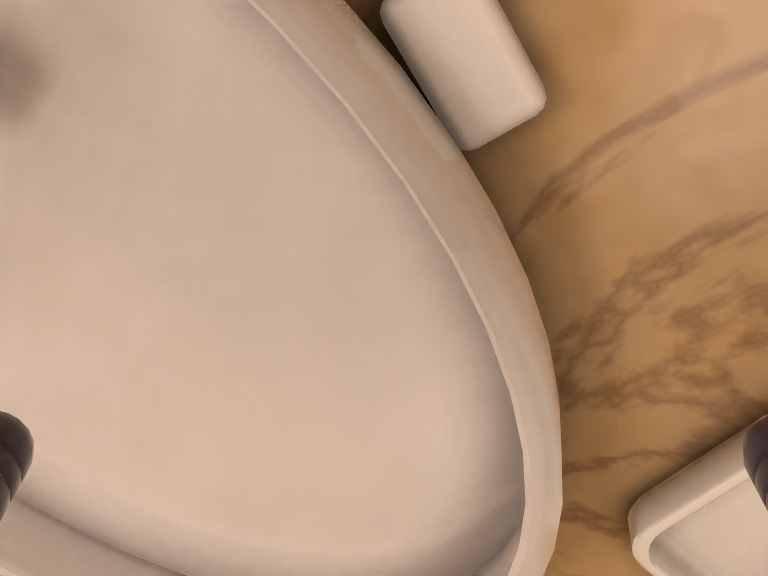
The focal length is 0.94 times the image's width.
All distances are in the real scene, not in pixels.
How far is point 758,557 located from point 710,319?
148 millimetres

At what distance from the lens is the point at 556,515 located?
0.345 metres

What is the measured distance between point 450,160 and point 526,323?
0.075 m

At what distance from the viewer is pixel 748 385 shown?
36.4 cm

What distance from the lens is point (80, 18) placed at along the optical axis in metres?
0.330

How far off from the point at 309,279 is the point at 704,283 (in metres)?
0.191

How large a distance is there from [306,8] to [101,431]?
29.4 cm

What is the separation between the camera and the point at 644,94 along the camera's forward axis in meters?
0.314

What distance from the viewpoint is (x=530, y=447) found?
319mm

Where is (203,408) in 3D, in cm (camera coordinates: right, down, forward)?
(-10.3, 6.9, 41.6)

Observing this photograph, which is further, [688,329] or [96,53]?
[688,329]

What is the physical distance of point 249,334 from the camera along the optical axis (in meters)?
0.388

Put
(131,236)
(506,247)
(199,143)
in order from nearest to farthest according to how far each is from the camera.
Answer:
(506,247), (199,143), (131,236)

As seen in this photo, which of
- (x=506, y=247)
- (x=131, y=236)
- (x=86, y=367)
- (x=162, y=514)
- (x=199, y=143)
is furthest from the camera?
(x=162, y=514)

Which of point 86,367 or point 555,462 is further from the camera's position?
point 86,367

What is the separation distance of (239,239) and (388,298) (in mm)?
80

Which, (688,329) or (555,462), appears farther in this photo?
(688,329)

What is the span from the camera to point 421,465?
404 mm

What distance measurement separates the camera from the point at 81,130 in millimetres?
354

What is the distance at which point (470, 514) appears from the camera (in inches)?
16.24

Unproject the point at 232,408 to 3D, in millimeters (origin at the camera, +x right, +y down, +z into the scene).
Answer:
(-86, 68, 412)

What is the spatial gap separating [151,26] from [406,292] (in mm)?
169

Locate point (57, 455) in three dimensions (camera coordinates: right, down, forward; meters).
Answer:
(-0.205, 0.105, 0.455)
